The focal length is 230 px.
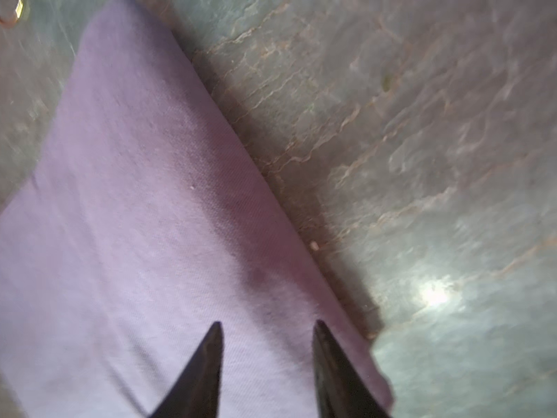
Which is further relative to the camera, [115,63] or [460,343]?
[460,343]

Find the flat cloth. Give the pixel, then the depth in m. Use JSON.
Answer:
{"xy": [137, 224], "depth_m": 0.127}

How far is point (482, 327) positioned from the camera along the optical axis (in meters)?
0.140

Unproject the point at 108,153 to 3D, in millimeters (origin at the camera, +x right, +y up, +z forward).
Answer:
(-98, 30, 128)

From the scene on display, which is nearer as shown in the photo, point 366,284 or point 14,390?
point 366,284

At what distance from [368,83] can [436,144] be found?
0.048 m

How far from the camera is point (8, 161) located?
0.241 meters

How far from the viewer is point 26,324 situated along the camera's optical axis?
0.616 ft

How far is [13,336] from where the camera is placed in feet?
0.642

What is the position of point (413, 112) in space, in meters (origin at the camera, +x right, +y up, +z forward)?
(0.073, 0.049, 0.132)

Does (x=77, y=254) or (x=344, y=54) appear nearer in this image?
(x=344, y=54)

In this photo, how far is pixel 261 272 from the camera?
4.76 inches

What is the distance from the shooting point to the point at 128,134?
12.2 cm

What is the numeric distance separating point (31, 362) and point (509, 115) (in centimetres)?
36.9

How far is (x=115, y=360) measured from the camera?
6.05 inches

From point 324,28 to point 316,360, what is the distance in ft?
0.512

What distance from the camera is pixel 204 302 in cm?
12.6

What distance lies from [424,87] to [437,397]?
0.172m
